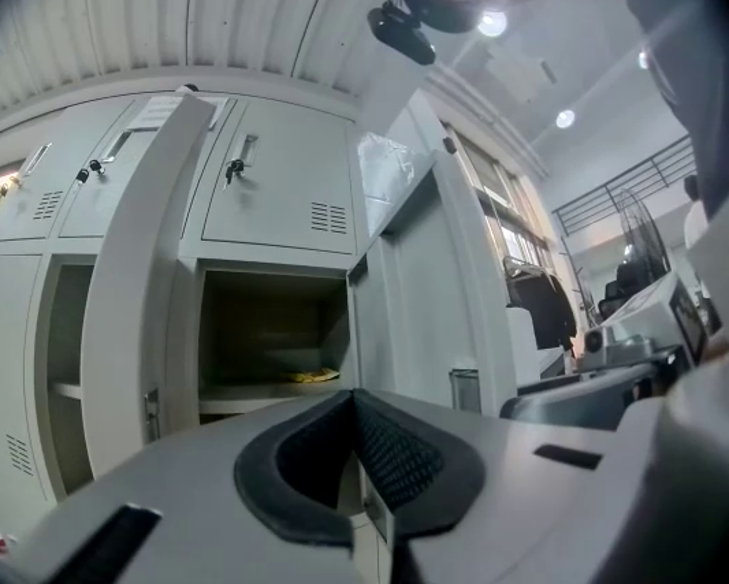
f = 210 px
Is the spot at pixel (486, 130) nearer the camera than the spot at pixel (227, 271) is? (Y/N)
N
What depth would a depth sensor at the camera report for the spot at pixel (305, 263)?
~31.9cm
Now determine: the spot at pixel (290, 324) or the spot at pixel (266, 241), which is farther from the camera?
the spot at pixel (290, 324)
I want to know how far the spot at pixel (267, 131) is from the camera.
~35.8cm
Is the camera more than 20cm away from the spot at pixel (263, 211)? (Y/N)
Y
